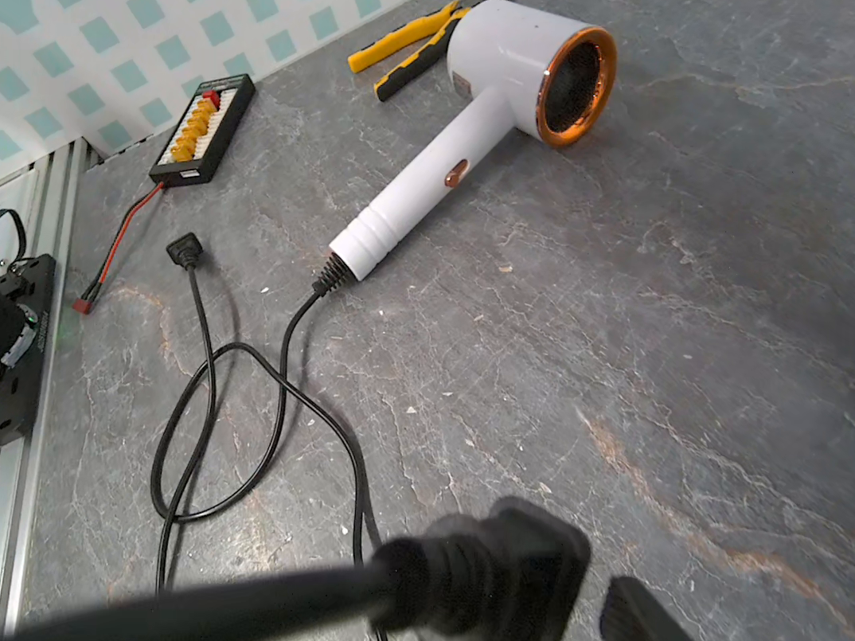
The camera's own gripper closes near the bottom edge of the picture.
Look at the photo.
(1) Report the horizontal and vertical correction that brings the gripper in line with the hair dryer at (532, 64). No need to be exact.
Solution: It needs 4 in to the right and 3 in up.
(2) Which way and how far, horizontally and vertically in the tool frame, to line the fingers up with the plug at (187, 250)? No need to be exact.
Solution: To line the gripper up with the plug at (187, 250) in its own frame, it should move 7 in to the left and 2 in down.
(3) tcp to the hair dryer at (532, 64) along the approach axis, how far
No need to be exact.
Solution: Something like 13 in.
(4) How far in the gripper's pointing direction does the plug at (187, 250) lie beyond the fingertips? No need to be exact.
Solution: Around 14 in forward.
